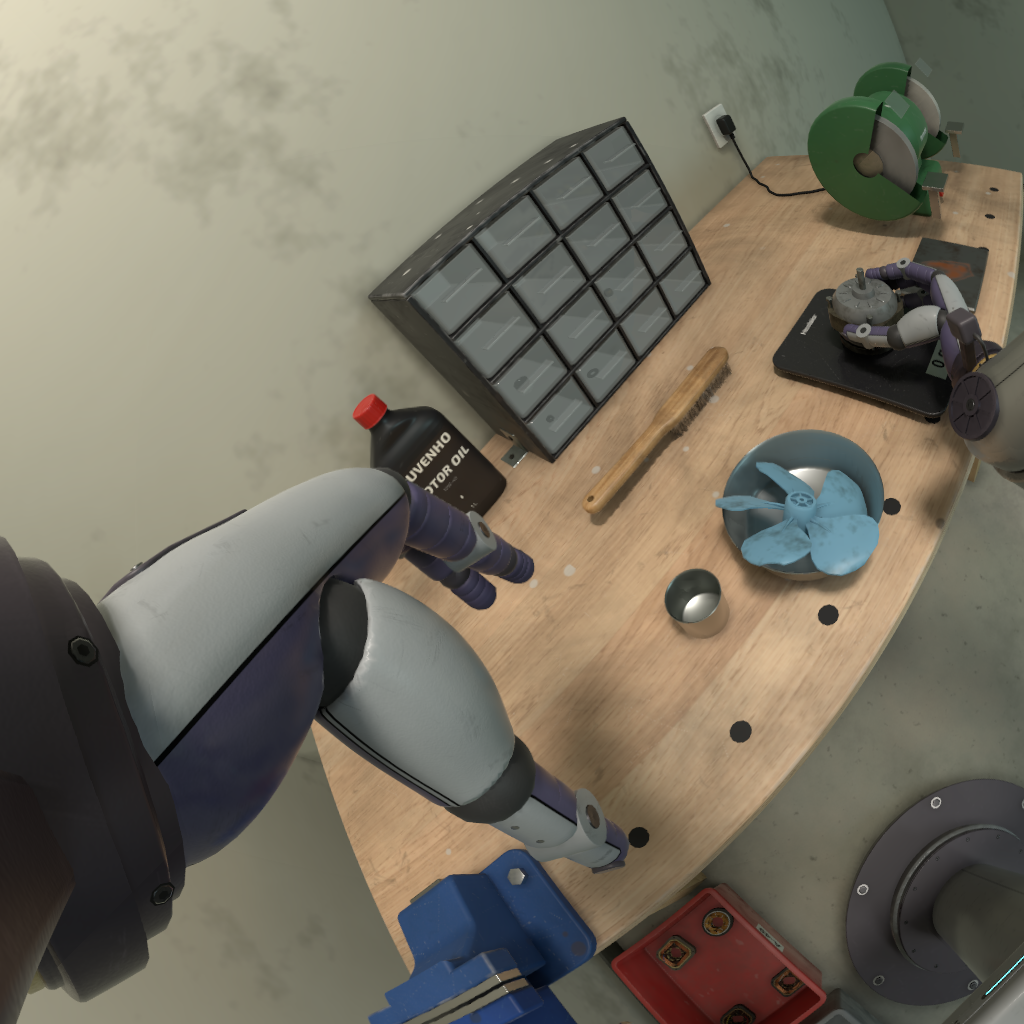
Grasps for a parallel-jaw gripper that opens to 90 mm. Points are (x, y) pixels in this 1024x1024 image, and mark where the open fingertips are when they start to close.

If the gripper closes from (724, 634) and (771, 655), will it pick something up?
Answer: No

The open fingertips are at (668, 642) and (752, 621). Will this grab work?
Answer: No

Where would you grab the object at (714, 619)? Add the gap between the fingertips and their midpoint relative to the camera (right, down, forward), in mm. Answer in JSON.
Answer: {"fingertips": [[705, 600], [719, 654]], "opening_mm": 52, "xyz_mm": [171, 98, 377]}

